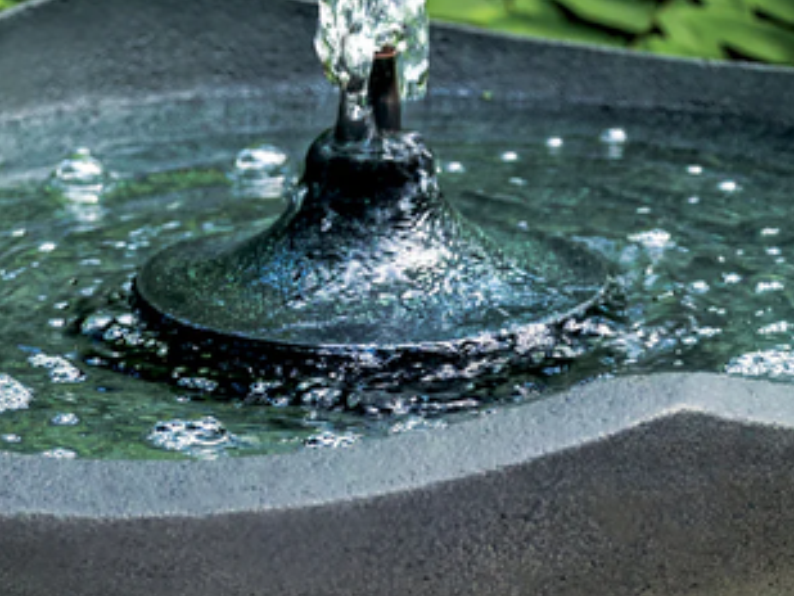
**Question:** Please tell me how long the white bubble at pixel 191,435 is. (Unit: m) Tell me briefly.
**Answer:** Judging from the image, the white bubble at pixel 191,435 is about 0.025 meters long.

